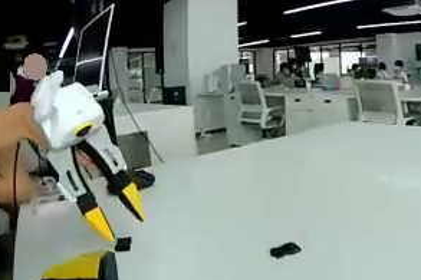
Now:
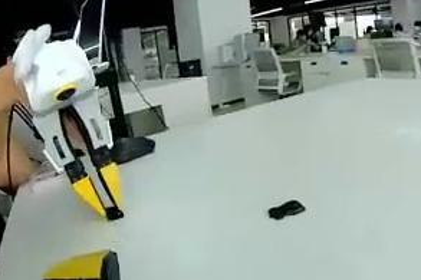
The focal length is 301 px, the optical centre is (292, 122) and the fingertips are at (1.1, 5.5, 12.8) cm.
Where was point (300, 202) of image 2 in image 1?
[297, 244]
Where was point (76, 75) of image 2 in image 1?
[93, 114]
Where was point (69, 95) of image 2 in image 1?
[85, 132]
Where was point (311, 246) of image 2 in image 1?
out of view
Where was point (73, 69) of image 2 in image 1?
[90, 109]
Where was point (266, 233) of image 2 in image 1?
[264, 270]
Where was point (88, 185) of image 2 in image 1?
[100, 217]
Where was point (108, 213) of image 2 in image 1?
[117, 244]
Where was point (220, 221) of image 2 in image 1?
[225, 258]
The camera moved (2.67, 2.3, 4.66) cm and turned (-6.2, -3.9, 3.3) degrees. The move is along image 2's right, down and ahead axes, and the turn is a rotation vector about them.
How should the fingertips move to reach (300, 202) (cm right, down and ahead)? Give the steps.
Same point in image 1: (297, 244)
Lens distortion: small
Corrected for the turn = (297, 244) rotated by (6.2, 3.9, -3.3) degrees = (323, 207)
Shift in x = 323 - 300 = 23 px
Pixels from centre = 323 - 292 = 31 px
Depth = (focal length * move right - pixels from centre * move ahead) / shift = (301 * 2.67 - 31 * 4.66) / 23 = (803.67 - 144.46) / 23 = 659.21 / 23 = 28.7 cm
Right of the camera ~ 0.8 cm
Down from the camera ~ 7.9 cm
Offset = (right, down, depth) - fingertips = (0.8, 7.9, 28.7) - (1.1, 5.5, 12.8) = (-0.3, 2.4, 15.9) cm
Would the fingertips close on that exact spot? no
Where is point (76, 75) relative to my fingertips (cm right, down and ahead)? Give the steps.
Same point in image 1: (93, 114)
Lens distortion: too large to triangulate
Depth by eye ~ 22.7 cm
Right of the camera ~ -20.2 cm
Down from the camera ~ -4.4 cm
Offset = (right, down, depth) - fingertips = (-20.2, -4.4, 22.7) - (1.1, 5.5, 12.8) = (-21.3, -9.9, 9.9) cm
Would the fingertips close on that exact spot? no
